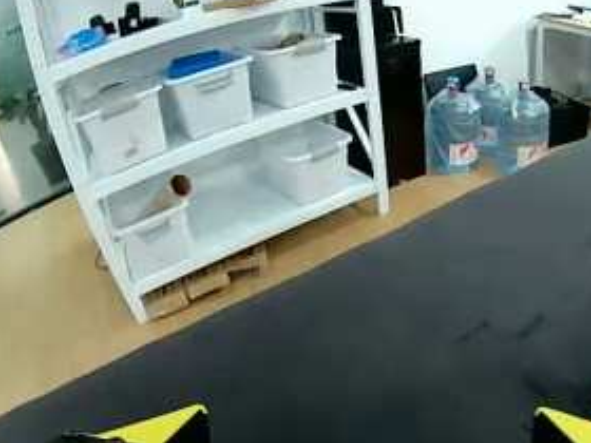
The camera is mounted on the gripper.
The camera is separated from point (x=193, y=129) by 1.43 metres.
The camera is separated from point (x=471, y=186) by 1.97 metres.
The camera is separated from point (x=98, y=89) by 1.60 metres.
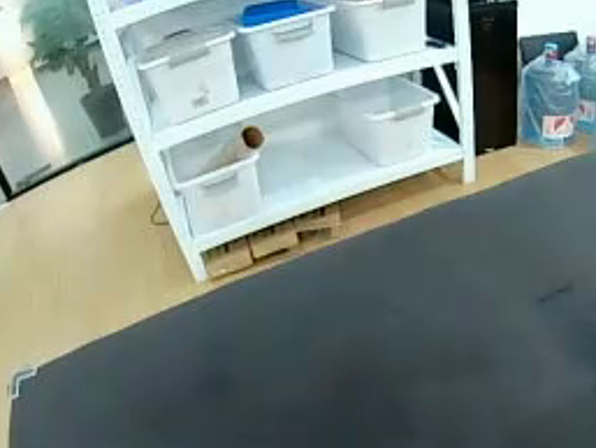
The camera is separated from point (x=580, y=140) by 1.90 metres.
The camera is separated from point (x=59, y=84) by 2.71 metres.
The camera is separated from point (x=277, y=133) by 2.01 metres.
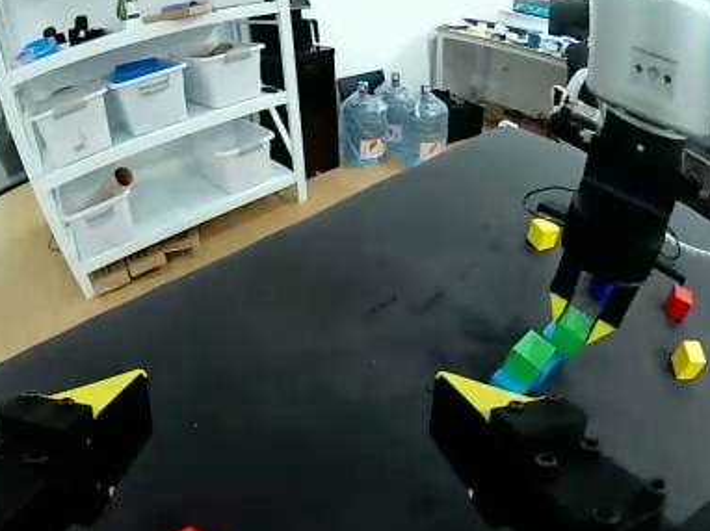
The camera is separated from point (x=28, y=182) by 2.16 metres.
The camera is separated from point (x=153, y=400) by 0.31 metres.
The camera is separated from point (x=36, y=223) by 1.75 metres.
